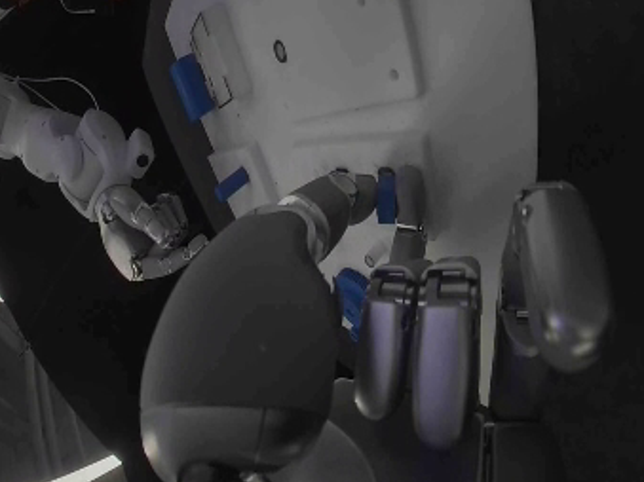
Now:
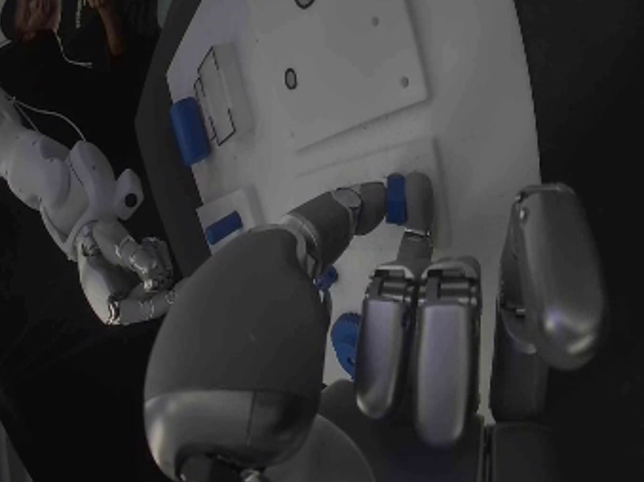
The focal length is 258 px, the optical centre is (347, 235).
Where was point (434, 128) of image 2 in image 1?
[427, 122]
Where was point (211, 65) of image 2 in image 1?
[202, 31]
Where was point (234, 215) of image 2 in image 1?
[241, 170]
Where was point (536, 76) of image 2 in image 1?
[547, 87]
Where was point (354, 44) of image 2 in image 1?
[340, 25]
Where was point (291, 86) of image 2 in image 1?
[281, 59]
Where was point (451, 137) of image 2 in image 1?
[444, 135]
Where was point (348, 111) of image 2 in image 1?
[338, 94]
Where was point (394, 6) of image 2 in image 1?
out of view
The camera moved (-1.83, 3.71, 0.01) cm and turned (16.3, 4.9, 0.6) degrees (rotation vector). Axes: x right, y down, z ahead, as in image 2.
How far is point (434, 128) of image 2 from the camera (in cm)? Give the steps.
Match in image 1: (427, 122)
Lens distortion: too large to triangulate
Estimated depth: about 13.0 cm
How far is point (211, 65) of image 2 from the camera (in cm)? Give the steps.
Match in image 1: (202, 31)
Lens distortion: too large to triangulate
Estimated depth: about 19.2 cm
